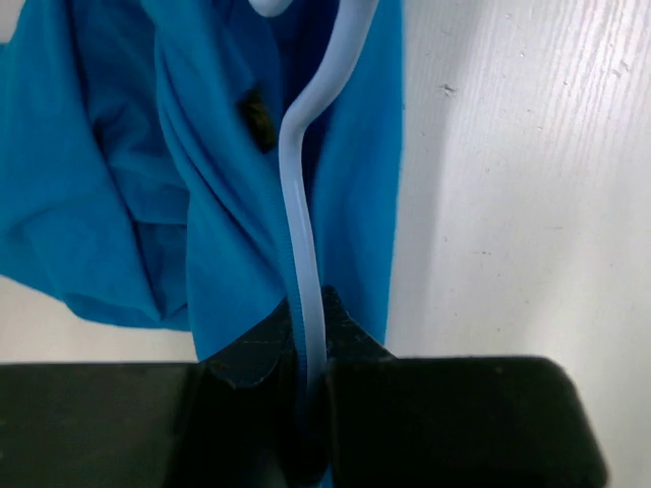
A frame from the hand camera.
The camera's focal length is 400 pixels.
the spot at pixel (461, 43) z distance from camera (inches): 9
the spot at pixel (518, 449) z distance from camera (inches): 1
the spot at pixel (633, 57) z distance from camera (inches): 8
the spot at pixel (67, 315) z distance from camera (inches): 13
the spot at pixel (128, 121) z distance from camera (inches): 9
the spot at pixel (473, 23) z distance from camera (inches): 8
